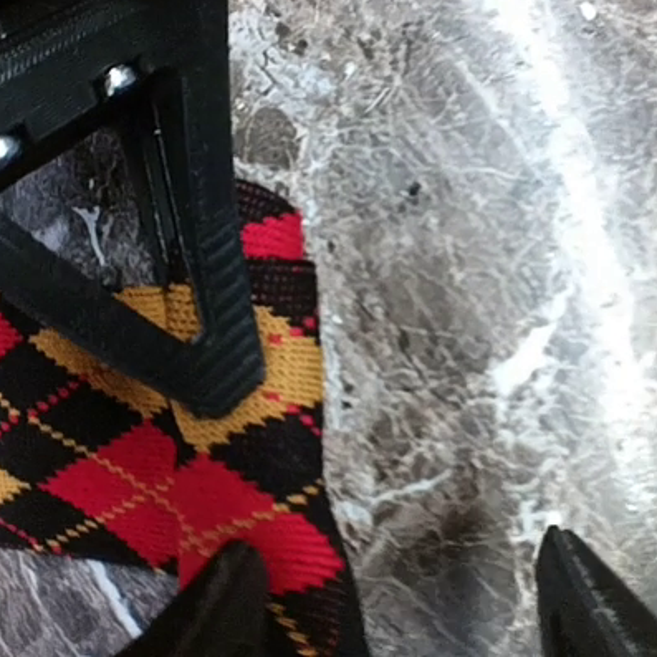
forward gap from fingertips along the gripper's pointing direction to the sock seen at x=14, y=442: 25 mm
left or right from the gripper to the sock seen at x=14, y=442: left
